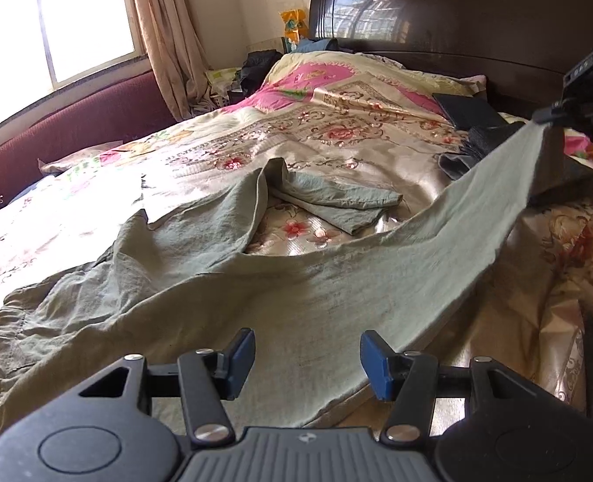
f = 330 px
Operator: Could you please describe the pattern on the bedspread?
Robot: It has a floral pattern with red and pink flowers on a shiny, pale golden-beige background.
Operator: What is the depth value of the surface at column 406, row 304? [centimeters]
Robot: 25.9
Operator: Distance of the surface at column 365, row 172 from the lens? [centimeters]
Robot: 54.0
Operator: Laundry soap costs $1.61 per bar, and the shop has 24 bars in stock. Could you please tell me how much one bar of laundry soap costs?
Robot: $1.61
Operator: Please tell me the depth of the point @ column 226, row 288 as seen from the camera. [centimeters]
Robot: 29.4
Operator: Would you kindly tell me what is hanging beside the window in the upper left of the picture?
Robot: A beige curtain
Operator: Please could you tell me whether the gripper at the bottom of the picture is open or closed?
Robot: It is open.
